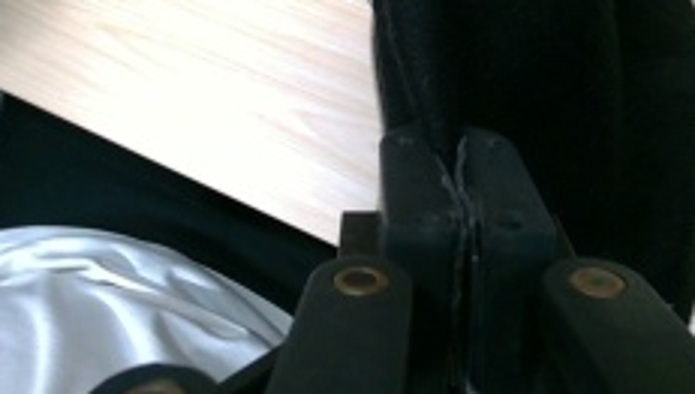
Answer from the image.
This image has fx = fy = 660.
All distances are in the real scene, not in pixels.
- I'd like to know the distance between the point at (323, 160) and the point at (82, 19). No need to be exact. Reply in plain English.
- It's about 7in.
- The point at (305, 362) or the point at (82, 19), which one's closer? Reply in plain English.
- The point at (305, 362) is nearer.
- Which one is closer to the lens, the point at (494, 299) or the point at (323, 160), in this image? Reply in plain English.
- Going with the point at (494, 299).
